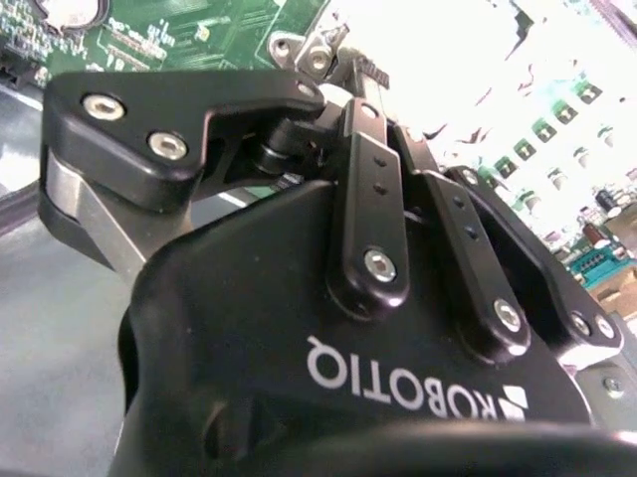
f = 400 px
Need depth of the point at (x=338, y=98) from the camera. It's roughly 5.8 in from the lens.
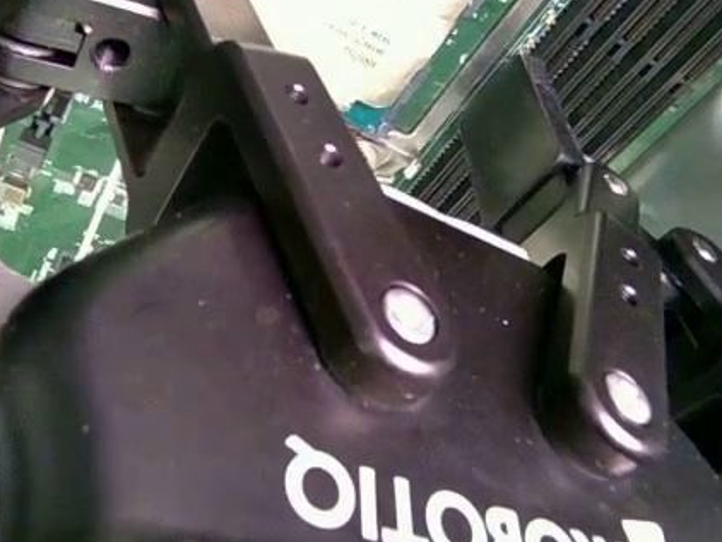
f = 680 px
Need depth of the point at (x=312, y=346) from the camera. It's roughly 2.8 in from the lens.
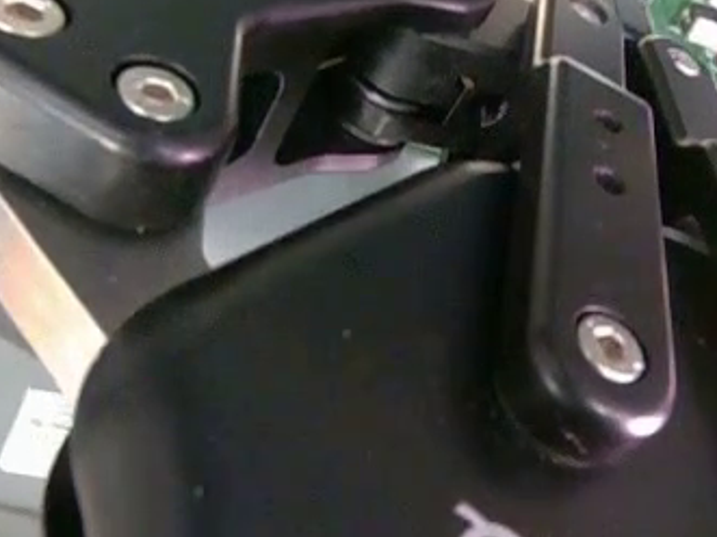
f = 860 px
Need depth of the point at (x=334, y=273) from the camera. It's roughly 3.2 in from the lens.
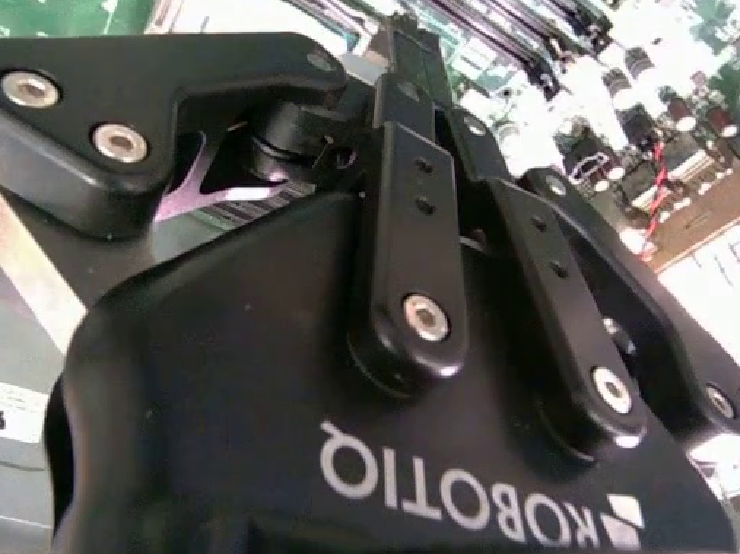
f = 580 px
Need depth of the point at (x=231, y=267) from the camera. It's roughly 3.0 in from the lens.
